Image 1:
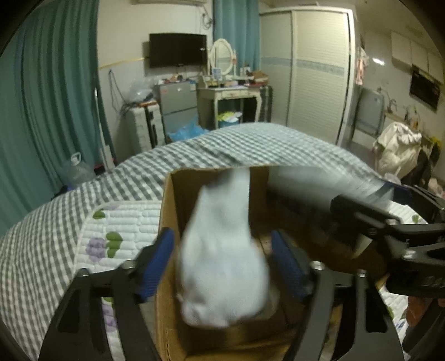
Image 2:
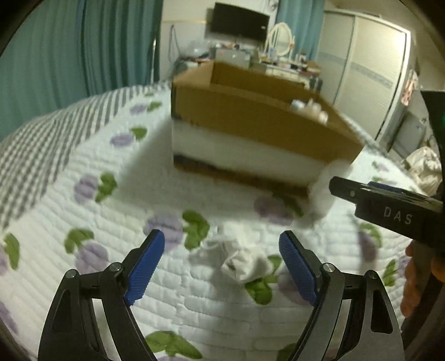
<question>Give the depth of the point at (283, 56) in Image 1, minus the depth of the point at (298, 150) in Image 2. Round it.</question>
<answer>5 ft.</answer>
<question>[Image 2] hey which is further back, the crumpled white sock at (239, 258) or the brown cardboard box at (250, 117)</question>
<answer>The brown cardboard box.</answer>
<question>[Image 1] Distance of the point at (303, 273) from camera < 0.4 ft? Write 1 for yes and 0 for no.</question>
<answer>1</answer>
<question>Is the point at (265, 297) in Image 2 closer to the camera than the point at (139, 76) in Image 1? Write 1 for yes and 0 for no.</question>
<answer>1</answer>
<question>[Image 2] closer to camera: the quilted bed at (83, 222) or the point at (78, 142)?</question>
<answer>The quilted bed at (83, 222).</answer>
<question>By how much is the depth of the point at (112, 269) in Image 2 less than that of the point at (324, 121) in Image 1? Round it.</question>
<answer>6 ft.</answer>
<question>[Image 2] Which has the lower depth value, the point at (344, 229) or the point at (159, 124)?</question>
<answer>The point at (344, 229).</answer>
